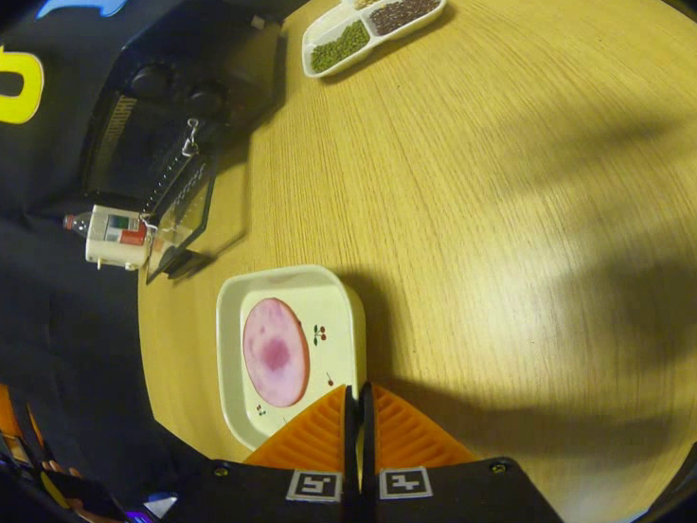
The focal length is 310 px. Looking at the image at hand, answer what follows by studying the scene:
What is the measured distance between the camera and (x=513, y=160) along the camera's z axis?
0.402 feet

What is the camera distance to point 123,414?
0.801 meters

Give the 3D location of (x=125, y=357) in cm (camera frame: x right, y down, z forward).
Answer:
(-95.7, 46.4, 97.0)

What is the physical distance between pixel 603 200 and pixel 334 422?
153 mm

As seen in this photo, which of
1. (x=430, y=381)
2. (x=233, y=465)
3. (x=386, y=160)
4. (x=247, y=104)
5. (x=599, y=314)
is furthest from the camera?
(x=247, y=104)

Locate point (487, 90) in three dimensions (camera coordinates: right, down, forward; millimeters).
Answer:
(78, -111, 133)

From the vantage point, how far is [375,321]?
164 millimetres

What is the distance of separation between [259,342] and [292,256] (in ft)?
0.253

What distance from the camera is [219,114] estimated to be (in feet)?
0.858

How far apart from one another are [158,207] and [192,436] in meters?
0.407

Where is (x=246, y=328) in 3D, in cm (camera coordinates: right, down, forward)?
(-7.9, 5.8, 21.9)

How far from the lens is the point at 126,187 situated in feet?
1.339

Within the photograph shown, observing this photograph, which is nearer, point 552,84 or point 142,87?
point 552,84

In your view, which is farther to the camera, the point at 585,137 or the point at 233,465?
the point at 585,137

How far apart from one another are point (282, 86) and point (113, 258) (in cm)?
57.3

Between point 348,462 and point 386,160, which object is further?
point 386,160

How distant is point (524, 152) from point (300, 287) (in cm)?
15.7

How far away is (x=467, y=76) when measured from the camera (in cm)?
14.2

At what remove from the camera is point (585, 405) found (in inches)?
3.26

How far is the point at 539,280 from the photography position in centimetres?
10.9

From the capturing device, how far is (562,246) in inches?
4.10

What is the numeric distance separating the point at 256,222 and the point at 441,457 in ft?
0.831

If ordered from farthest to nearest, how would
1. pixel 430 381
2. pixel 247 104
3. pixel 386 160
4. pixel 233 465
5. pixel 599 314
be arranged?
1. pixel 247 104
2. pixel 386 160
3. pixel 430 381
4. pixel 599 314
5. pixel 233 465
